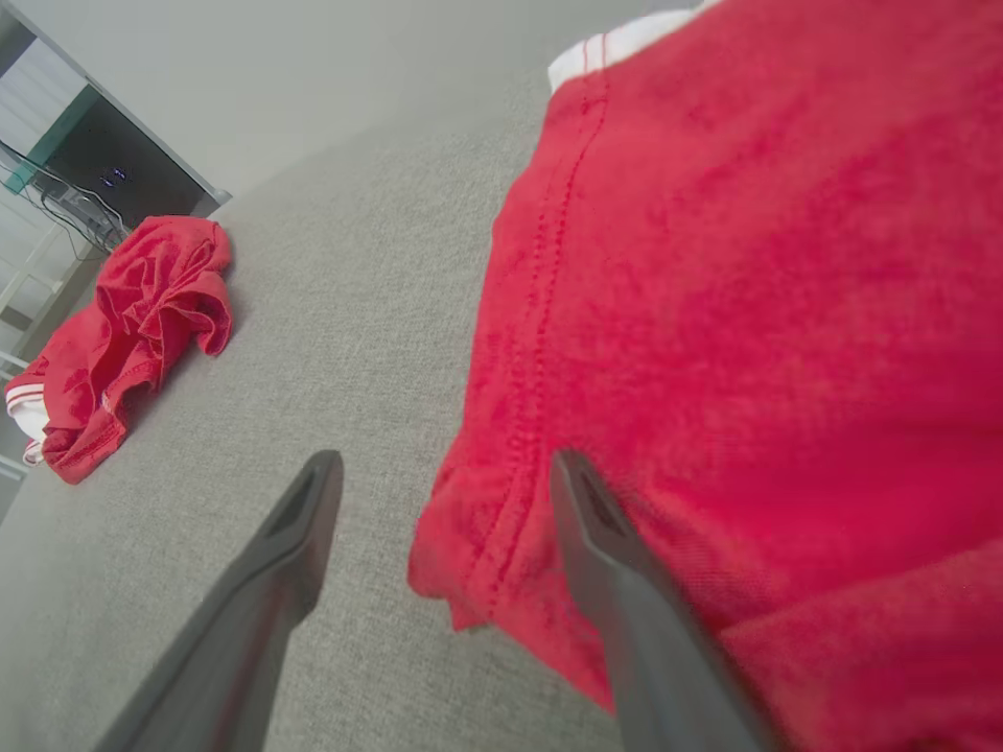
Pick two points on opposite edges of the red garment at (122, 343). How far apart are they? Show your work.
Actual span ≈ 15.9 cm
Endpoints: (48, 415), (228, 242)
Span in pixels = √((228 − 48)² + (415 − 242)²) = 250 px
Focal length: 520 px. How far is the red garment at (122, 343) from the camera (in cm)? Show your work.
Depth = focal length × actual span ÷ span in pixels = 520 × 15.9 ÷ 250 = 33.1 cm
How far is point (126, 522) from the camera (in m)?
0.248
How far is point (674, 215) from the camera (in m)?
0.085
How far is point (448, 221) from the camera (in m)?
0.207
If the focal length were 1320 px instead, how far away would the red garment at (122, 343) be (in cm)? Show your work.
Depth = focal length × actual span ÷ span in pixels = 1320 × 15.9 ÷ 250 = 84.0 cm
